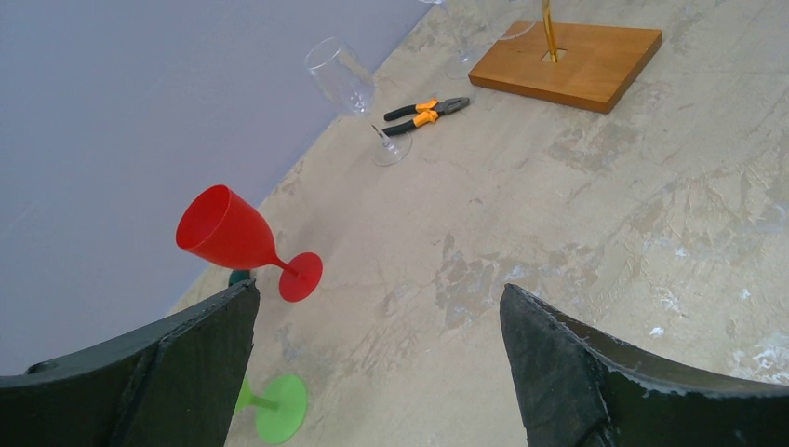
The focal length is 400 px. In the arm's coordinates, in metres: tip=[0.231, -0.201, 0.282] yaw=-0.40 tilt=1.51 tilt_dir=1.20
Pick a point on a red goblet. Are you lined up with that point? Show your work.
Red goblet: at (222, 233)
Going straight down, the gripper lands at: (534, 425)
Error right in the picture: about -0.250 m
Error up in the picture: about 0.178 m
Picture right, in the arm's axes = (cos(yaw), sin(yaw)) = (cos(-0.40), sin(-0.40)) = (0.921, -0.389)
Picture up, in the arm's axes = (-sin(yaw), cos(yaw)) = (0.389, 0.921)
Move = error right * picture right + error up * picture up = -0.250 * (0.921, -0.389) + 0.178 * (0.389, 0.921) = (-0.161, 0.261) m
New position = tip + move = (0.231, -0.201) + (-0.161, 0.261) = (0.070, 0.060) m
Distance to move = sqrt((-0.161)^2 + 0.261^2) = 0.307 m
Lined up (within 0.02 m)? 0.307 >= 0.02, so no
